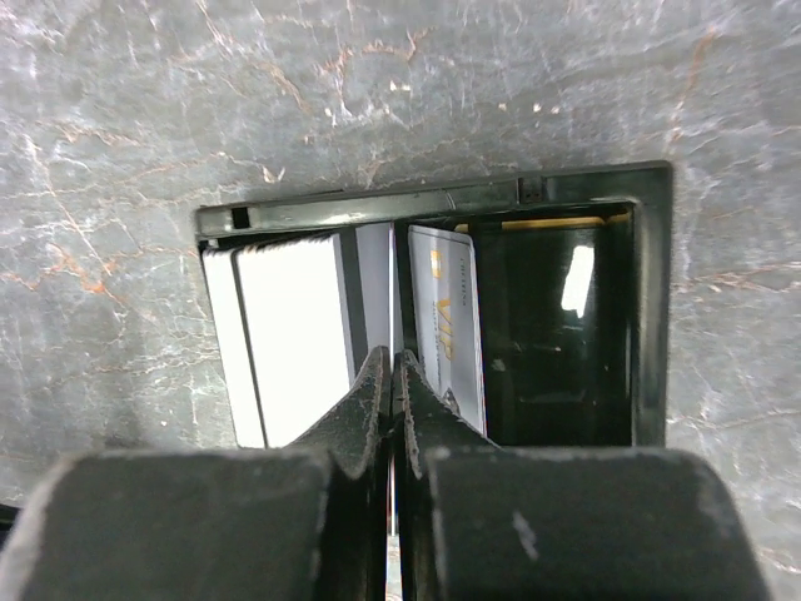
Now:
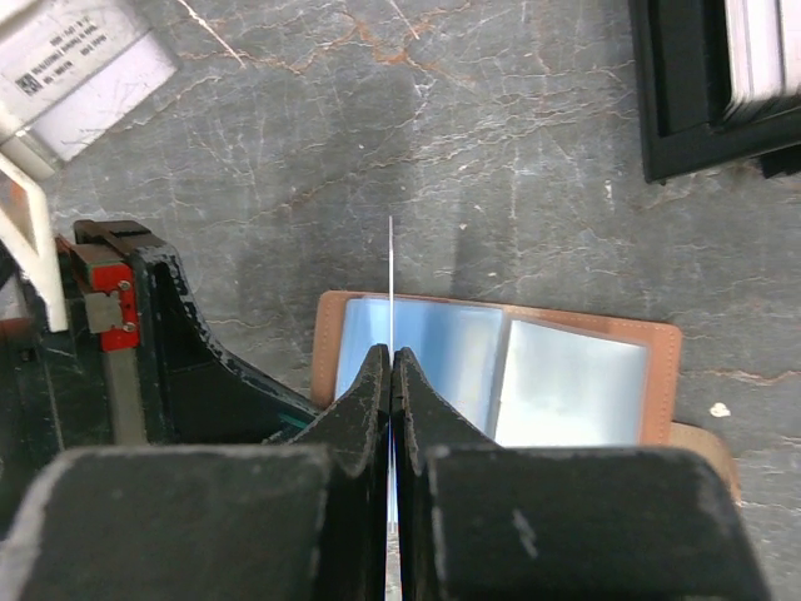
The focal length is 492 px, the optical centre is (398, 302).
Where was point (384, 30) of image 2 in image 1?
[85, 264]
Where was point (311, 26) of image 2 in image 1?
[33, 252]
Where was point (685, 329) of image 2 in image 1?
hidden
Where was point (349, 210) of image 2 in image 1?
[89, 399]
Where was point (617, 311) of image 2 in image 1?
hidden
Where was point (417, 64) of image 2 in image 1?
[113, 296]
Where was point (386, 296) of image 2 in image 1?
hidden
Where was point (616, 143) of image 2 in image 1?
hidden
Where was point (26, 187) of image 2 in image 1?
out of view
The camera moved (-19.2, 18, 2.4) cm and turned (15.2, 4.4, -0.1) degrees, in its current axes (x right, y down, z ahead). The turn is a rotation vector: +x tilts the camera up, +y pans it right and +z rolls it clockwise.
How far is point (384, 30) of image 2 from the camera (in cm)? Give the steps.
Same point in image 1: (85, 264)
Lens distortion: small
With the camera's turn undone = (85, 264) rotated by (-15.2, -4.4, 0.1) degrees = (24, 397)
Disparity in y = 397 - 30 = 367 px
Pixels from centre = 397 - 302 = 95 px
Depth = (focal length × move down - pixels from centre × move ahead) / disparity = (492 × 18 - 95 × 2.4) / 367 = (8856 - 228) / 367 = 8628 / 367 = 23.5 cm
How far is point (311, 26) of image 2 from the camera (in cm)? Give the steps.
Same point in image 1: (33, 252)
Lens distortion: small
With the camera's turn undone = (33, 252) rotated by (-15.2, -4.4, 0.1) degrees = (-33, 384)
Disparity in y = 384 - 26 = 358 px
Pixels from centre = 384 - 302 = 82 px
Depth = (focal length × move down - pixels from centre × move ahead) / disparity = (492 × 18 - 82 × 2.4) / 358 = (8856 - 196.8) / 358 = 8659.2 / 358 = 24.2 cm
